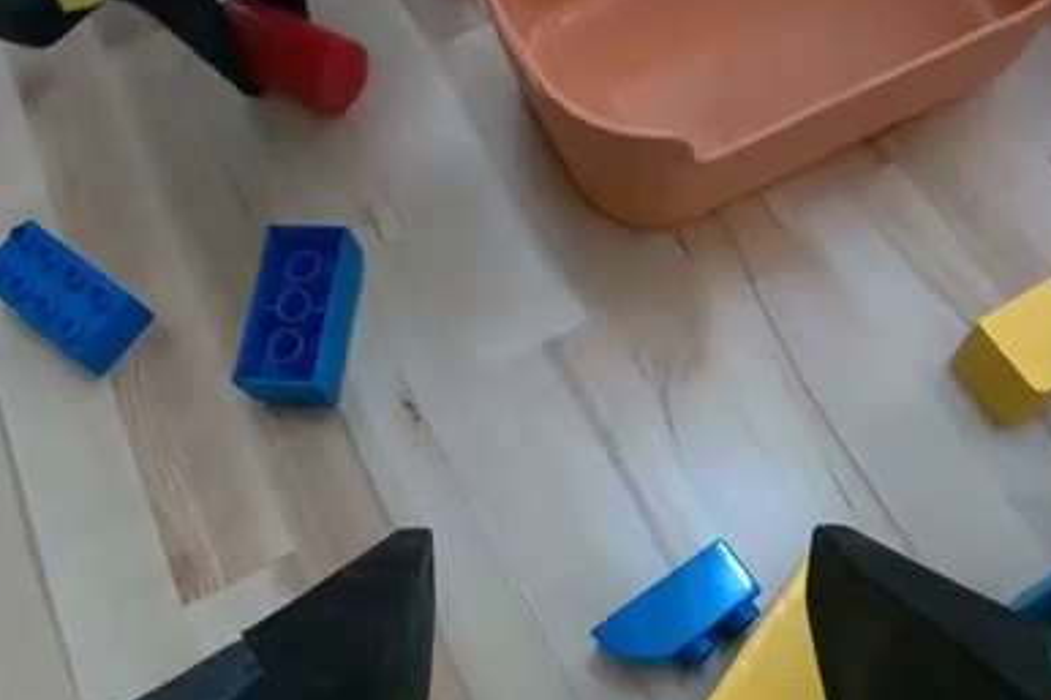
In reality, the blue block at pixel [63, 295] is 0.032 m wide.
